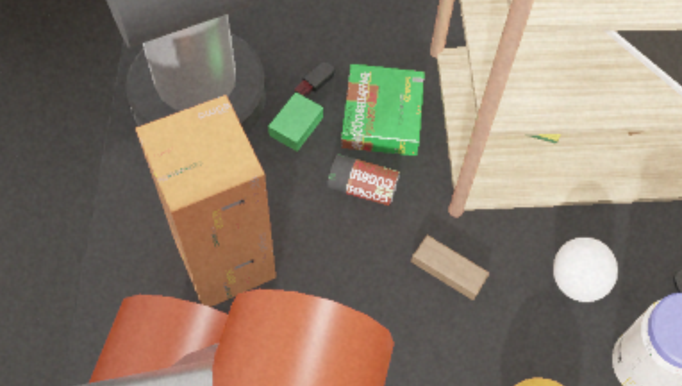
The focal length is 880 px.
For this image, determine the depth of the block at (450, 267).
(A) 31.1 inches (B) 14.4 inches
A
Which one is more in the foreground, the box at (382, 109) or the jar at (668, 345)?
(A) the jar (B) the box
A
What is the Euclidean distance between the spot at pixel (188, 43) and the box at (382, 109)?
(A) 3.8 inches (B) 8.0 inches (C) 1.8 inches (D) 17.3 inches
B
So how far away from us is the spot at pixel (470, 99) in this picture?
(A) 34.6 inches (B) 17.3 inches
A
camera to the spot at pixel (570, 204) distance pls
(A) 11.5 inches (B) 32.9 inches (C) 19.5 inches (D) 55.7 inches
B
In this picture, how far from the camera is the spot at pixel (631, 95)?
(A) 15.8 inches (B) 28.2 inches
B
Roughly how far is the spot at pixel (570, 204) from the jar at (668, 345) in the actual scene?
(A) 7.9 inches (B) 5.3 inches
A
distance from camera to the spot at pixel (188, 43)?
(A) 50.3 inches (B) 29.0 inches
B
